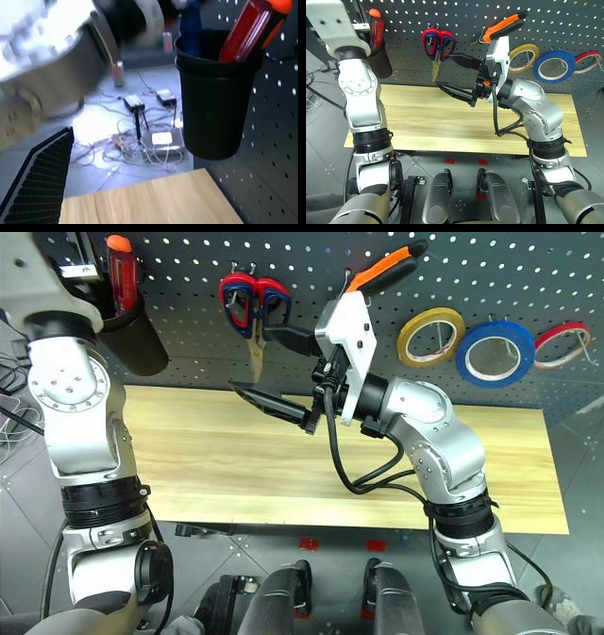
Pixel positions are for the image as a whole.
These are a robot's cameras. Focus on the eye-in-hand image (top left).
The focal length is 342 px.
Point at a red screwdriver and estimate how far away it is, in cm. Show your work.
Position in the image: (252, 28)
Endpoints: (238, 18), (273, 39)
Span in pixels = √((273 − 238)² + (39 − 18)²) = 41 px
True span ≈ 3.2 cm
Depth = focal length × true span / span in pixels = 342 × 3.2 / 41 = 26.7 cm
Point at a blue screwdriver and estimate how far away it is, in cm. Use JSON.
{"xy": [191, 28], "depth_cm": 28.8}
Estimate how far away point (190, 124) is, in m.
0.330
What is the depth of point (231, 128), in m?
0.319
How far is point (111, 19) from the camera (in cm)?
22.2
